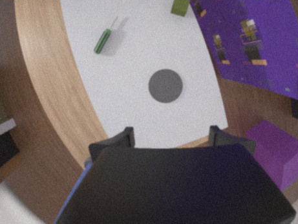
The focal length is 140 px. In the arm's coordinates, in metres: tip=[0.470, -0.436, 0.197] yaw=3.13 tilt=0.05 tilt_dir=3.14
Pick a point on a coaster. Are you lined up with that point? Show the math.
Coaster: pixel (165, 85)
Where the gripper would land: (163, 89)
Error right in the image ≈ 0.006 m
Error up in the image ≈ 0.010 m
Image right, in the arm's axes = (cos(yaw), sin(yaw)) = (cos(3.13), sin(3.13)) = (-1.000, 0.012)
Image up, in the arm's axes = (-sin(yaw), cos(yaw)) = (-0.012, -1.000)
Move = error right · image right + error up · image up = 0.006 · (-1.000, 0.012) + 0.010 · (-0.012, -1.000) = (-0.006, -0.010) m
New position = tip + move = (0.470, -0.436) + (-0.006, -0.010) = (0.464, -0.446) m
Distance to move = √((-0.006)² + (-0.010)²) = 0.012 m
Lined up (within 0.02 m)? 0.012 < 0.02, so yes
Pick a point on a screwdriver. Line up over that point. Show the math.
Screwdriver: pixel (103, 39)
Where the gripper would land: (163, 89)
Error right in the image ≈ -0.163 m
Error up in the image ≈ 0.149 m
Image right, in the arm's axes = (cos(yaw), sin(yaw)) = (cos(3.13), sin(3.13)) = (-1.000, 0.012)
Image up, in the arm's axes = (-sin(yaw), cos(yaw)) = (-0.012, -1.000)
Move = error right · image right + error up · image up = -0.163 · (-1.000, 0.012) + 0.149 · (-0.012, -1.000) = (0.161, -0.151) m
New position = tip + move = (0.470, -0.436) + (0.161, -0.151) = (0.631, -0.587) m
Distance to move = √(0.161² + (-0.151)²) = 0.221 m
Lined up before the move (within 0.02 m)? 0.221 ≥ 0.02, so no
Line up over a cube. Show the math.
Cube: pixel (179, 6)
Where the gripper would land: (163, 89)
Error right in the image ≈ 0.044 m
Error up in the image ≈ 0.226 m
Image right, in the arm's axes = (cos(yaw), sin(yaw)) = (cos(3.13), sin(3.13)) = (-1.000, 0.012)
Image up, in the arm's axes = (-sin(yaw), cos(yaw)) = (-0.012, -1.000)
Move = error right · image right + error up · image up = 0.044 · (-1.000, 0.012) + 0.226 · (-0.012, -1.000) = (-0.047, -0.225) m
New position = tip + move = (0.470, -0.436) + (-0.047, -0.225) = (0.423, -0.661) m
Distance to move = √((-0.047)² + (-0.225)²) = 0.230 m
Lined up before the move (within 0.02 m)? 0.230 ≥ 0.02, so no
